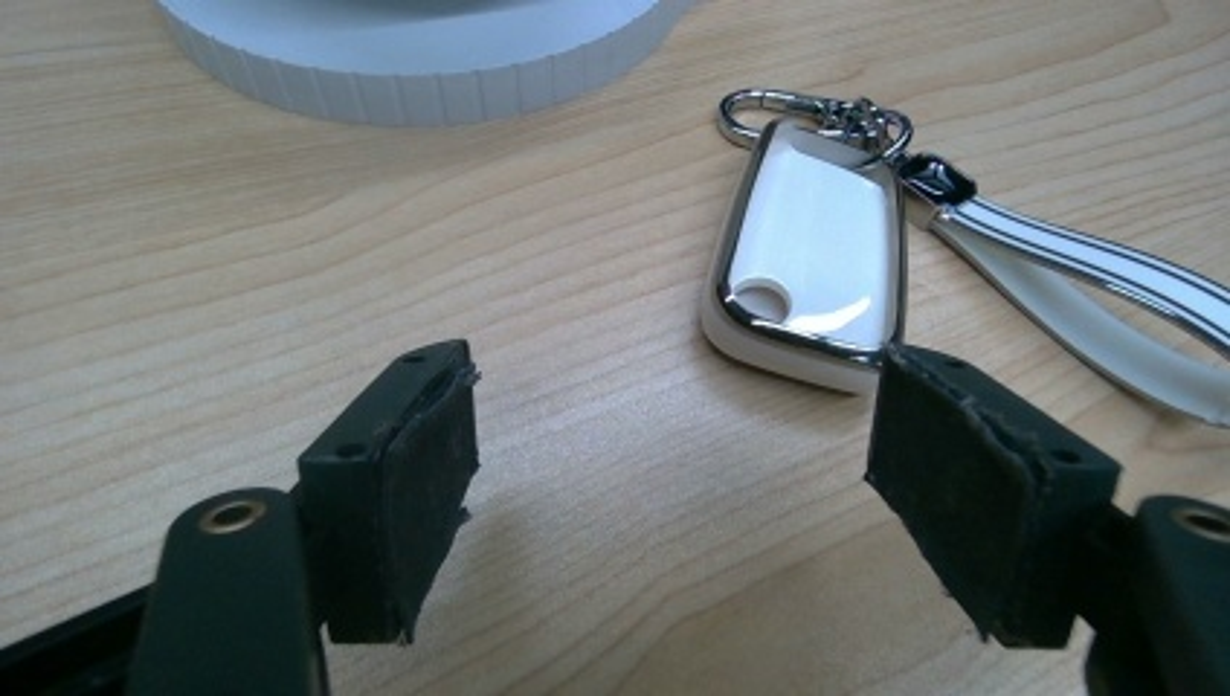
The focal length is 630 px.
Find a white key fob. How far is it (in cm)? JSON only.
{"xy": [805, 288], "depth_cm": 13.1}
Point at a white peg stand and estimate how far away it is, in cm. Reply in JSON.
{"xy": [355, 62], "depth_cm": 16.0}
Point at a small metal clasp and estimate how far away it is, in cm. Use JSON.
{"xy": [874, 129], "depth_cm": 16.8}
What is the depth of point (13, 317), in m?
0.131
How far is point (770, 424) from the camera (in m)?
0.129
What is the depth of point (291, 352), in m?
0.131
